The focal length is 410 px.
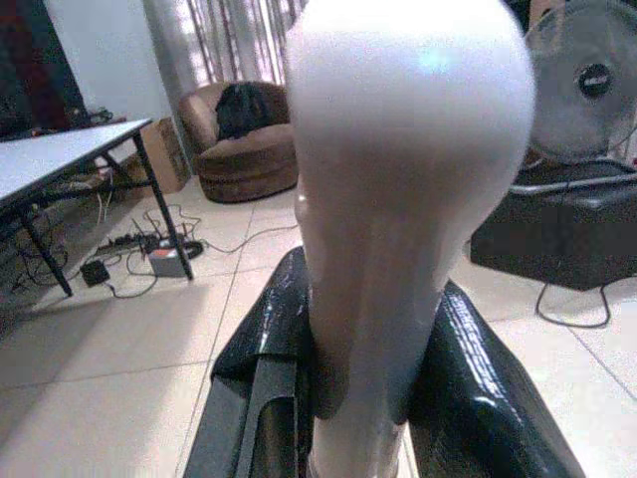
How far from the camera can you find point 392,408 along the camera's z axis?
0.069 m

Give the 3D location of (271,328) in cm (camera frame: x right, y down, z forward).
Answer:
(-0.8, 1.3, 6.3)

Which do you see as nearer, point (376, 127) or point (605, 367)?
point (376, 127)

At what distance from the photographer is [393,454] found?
0.090m

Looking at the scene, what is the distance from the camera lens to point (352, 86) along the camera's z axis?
0.192ft

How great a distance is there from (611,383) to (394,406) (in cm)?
114.4

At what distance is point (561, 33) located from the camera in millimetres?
1046

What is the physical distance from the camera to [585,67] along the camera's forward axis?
1.061 meters

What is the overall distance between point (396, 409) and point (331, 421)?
0.041 feet

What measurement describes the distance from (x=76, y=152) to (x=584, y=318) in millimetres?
1431

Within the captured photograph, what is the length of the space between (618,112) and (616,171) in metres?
0.187

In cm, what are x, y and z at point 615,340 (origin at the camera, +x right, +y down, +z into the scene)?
(75.6, 25.6, 104.6)

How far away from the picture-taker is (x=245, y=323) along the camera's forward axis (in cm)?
6.7

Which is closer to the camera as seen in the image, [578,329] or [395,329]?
[395,329]

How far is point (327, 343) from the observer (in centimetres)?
6.4

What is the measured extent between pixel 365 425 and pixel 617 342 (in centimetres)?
124.4

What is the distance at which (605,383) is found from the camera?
951 mm

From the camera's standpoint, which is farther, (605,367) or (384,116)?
(605,367)

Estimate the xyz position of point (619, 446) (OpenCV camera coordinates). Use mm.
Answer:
(610, 422, 837)

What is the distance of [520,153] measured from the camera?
0.063 m

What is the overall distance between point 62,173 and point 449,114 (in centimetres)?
108.2
